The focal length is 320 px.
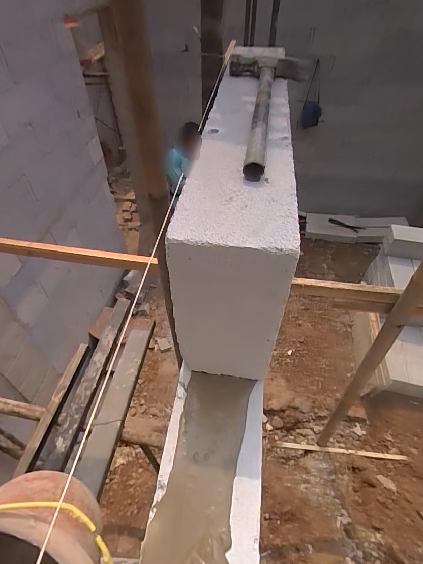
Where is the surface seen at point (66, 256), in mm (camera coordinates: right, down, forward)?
(-715, -124, 1590)

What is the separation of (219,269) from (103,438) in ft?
3.570

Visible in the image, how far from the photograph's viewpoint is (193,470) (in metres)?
0.312

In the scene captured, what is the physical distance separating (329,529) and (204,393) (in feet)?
8.264

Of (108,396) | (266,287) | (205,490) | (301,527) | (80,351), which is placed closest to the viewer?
(266,287)

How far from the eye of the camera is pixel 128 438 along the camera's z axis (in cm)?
115.5

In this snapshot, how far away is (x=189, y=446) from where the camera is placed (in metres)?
0.326

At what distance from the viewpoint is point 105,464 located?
3.468 feet

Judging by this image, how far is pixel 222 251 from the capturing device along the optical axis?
23.8 centimetres

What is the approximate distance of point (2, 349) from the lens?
2158 millimetres

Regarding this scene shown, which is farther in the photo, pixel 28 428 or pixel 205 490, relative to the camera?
pixel 28 428

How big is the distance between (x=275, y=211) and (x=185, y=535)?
28.7 cm

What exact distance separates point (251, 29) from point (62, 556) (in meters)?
0.783

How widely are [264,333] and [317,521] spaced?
260.7 centimetres

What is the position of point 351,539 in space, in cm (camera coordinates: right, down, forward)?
(91.0, 167.9, 210.3)

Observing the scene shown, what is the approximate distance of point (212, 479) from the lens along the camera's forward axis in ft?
1.002

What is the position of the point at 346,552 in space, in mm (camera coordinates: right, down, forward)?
(863, 1730, 2062)

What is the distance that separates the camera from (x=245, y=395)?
0.365 m

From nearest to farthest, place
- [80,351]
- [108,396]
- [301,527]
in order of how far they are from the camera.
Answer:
[108,396] < [80,351] < [301,527]

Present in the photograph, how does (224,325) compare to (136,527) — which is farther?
(136,527)

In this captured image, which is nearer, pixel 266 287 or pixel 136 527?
pixel 266 287

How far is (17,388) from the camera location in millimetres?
2302

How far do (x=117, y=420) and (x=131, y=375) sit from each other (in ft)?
0.569
